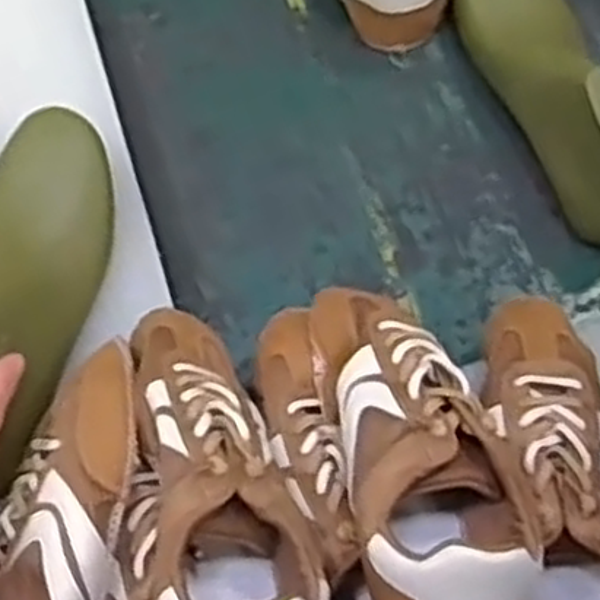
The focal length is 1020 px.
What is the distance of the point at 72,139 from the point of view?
2.127 feet

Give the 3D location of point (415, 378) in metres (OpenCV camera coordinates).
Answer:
(0.063, 0.043, 0.551)

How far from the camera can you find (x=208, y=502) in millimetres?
493

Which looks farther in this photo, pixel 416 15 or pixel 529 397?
pixel 416 15

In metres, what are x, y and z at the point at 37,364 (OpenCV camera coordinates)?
(-0.152, 0.037, 0.588)

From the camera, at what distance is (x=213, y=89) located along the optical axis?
767mm

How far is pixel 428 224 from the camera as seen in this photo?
0.732m

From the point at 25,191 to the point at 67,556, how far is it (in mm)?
223

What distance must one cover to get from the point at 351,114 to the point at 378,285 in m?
0.135

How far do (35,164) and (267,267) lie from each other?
0.174 m

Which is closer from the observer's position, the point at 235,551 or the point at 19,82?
the point at 235,551

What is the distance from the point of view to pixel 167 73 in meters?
0.770

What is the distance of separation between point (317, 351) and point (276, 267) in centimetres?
12.3

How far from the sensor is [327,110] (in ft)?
2.491

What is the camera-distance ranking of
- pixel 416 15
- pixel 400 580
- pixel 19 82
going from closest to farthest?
1. pixel 400 580
2. pixel 19 82
3. pixel 416 15

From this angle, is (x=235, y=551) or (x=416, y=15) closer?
(x=235, y=551)

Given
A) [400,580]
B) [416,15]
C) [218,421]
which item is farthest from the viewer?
[416,15]

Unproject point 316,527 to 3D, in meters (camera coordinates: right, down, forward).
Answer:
(0.009, 0.124, 0.546)

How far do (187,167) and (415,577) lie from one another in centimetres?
37.8

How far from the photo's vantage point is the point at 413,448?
0.507 m

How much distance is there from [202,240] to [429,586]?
33.3cm

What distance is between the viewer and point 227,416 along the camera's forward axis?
1.787ft

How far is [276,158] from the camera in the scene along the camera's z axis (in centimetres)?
74.7
